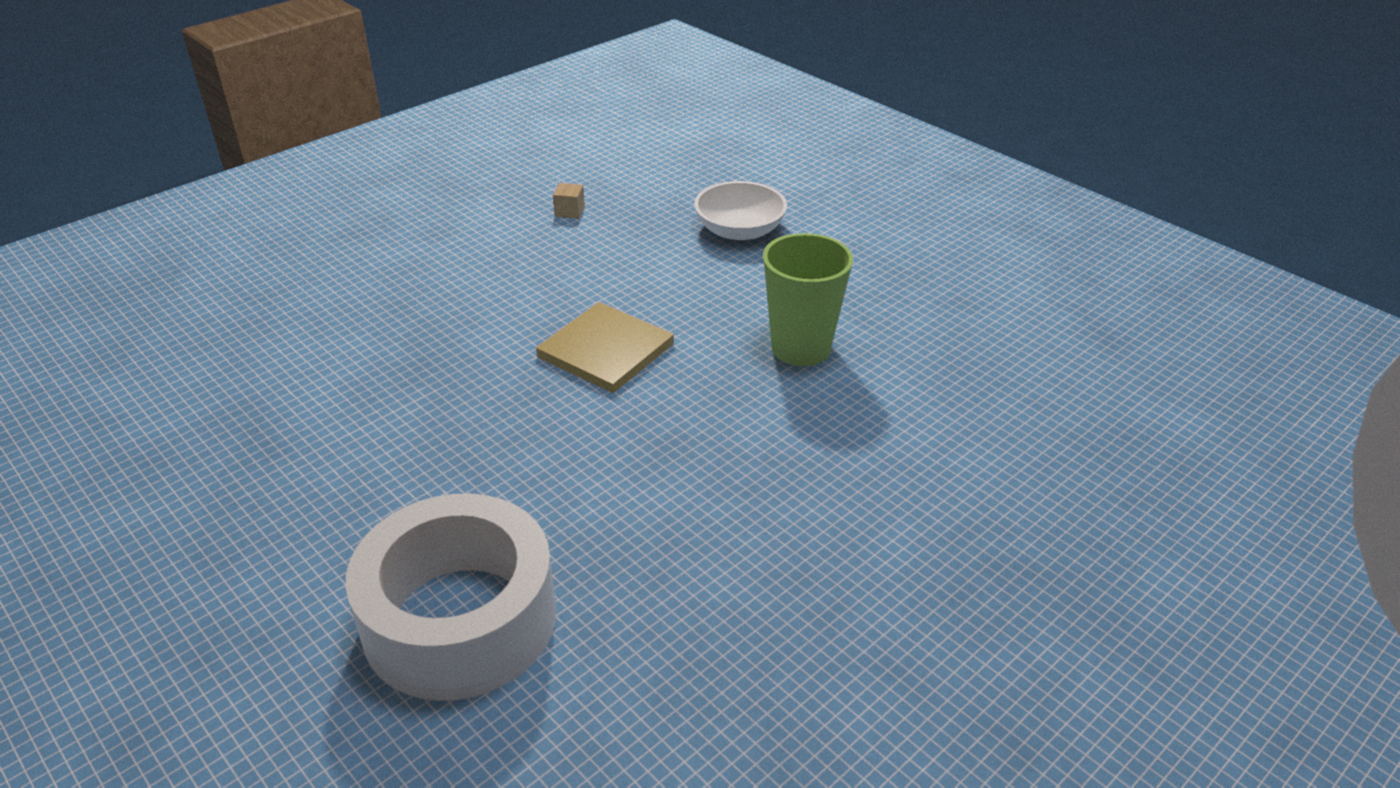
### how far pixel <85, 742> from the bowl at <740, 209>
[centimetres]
It comes to 65.5cm.

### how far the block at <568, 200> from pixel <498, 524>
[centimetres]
It comes to 42.8cm.

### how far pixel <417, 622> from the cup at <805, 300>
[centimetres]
It comes to 35.5cm.

